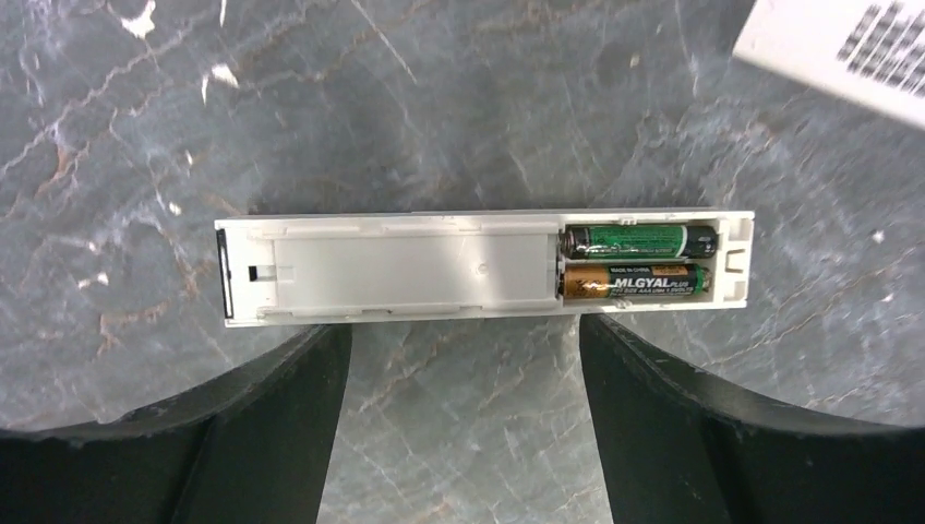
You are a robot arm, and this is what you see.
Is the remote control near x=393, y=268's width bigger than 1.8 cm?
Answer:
yes
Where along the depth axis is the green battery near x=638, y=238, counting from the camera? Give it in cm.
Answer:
The range from the camera to the green battery near x=638, y=238 is 13.2 cm.
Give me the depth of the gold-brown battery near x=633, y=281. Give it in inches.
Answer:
From where the picture was taken, the gold-brown battery near x=633, y=281 is about 5.3 in away.
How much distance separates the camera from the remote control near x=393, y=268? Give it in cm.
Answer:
In this image, the depth of the remote control near x=393, y=268 is roughly 12.5 cm.
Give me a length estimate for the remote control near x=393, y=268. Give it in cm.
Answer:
Physically, the remote control near x=393, y=268 is about 14.8 cm in length.
